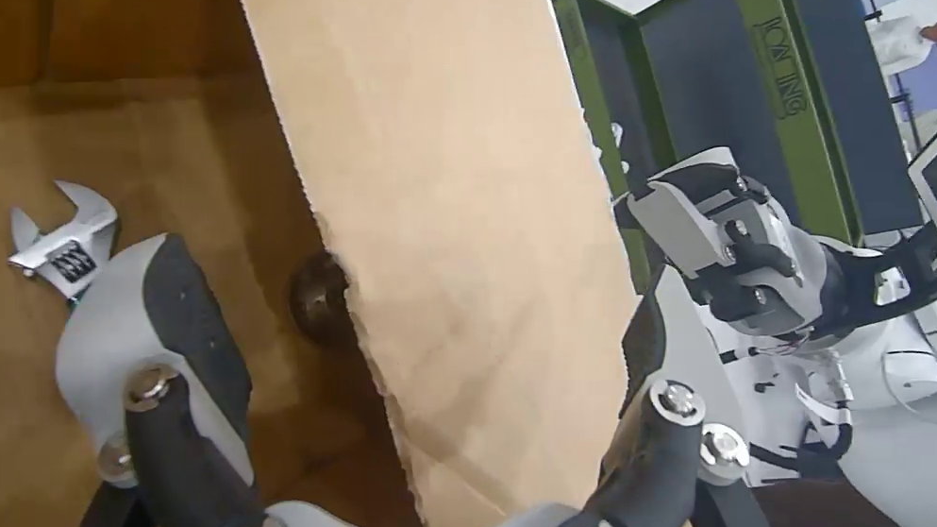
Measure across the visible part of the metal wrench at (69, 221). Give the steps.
Physical span ≈ 4.4 cm
Edges: (32, 277), (91, 189)
Span in the image = √((91 - 32)² + (277 - 189)²) = 106 px
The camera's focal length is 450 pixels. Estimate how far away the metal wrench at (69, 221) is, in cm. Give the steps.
Distance from the camera = focal length × physical span / span in the image = 450 × 4.4 / 106 = 18.7 cm
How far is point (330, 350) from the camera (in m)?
0.260
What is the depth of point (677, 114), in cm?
111.8
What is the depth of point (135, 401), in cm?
7.3
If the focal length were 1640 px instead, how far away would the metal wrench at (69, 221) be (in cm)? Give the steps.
Distance from the camera = focal length × physical span / span in the image = 1640 × 4.4 / 106 = 68.1 cm
